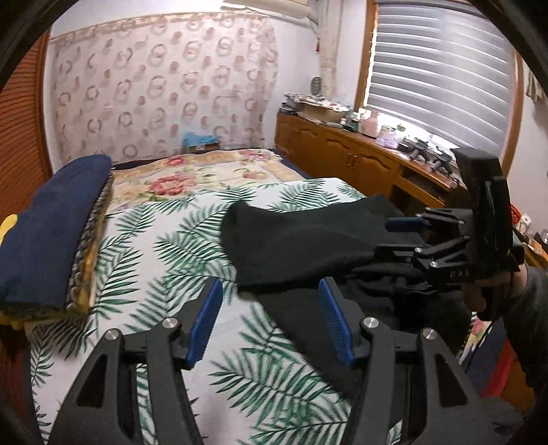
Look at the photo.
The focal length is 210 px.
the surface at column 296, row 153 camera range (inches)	79.5
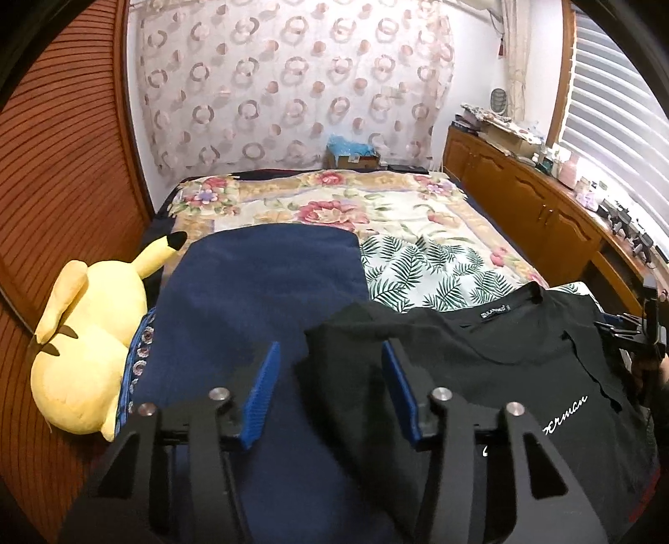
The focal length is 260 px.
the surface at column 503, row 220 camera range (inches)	55.7
